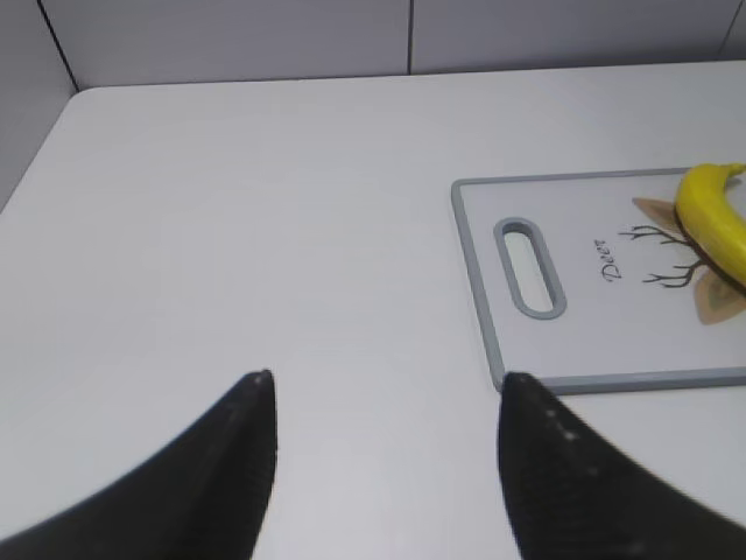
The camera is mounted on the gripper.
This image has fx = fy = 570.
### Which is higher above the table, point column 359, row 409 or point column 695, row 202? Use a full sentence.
Of point column 359, row 409 and point column 695, row 202, point column 695, row 202 is higher.

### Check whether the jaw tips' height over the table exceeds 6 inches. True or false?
true

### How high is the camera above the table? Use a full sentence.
The lens's height over the table is 13.7 inches.

